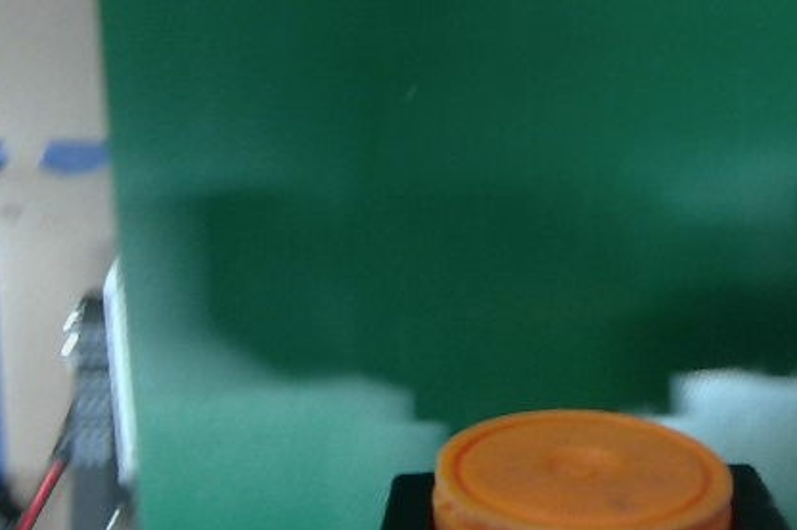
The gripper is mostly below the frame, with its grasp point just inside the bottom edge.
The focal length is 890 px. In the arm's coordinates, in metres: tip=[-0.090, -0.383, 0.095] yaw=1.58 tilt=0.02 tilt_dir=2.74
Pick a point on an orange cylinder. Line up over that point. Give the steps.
Orange cylinder: pixel (583, 523)
Where the gripper would land: (570, 520)
Gap right in the picture ≈ 0.000 m
Gap up in the picture ≈ 0.015 m
Picture right, in the arm's axes = (cos(yaw), sin(yaw)) = (cos(1.58), sin(1.58)) = (-0.009, 1.000)
Picture up, in the arm's axes = (-sin(yaw), cos(yaw)) = (-1.000, -0.009)
Move = gap right × picture right + gap up × picture up = 0.000 × (-0.009, 1.000) + 0.015 × (-1.000, -0.009) = (-0.015, 0.000) m
New position = tip + move = (-0.090, -0.383) + (-0.015, 0.000) = (-0.105, -0.383) m
Length of the move = √((-0.015)² + 0.000²) = 0.015 m
Lined up to begin with (within 0.02 m)? 0.015 < 0.02, so yes
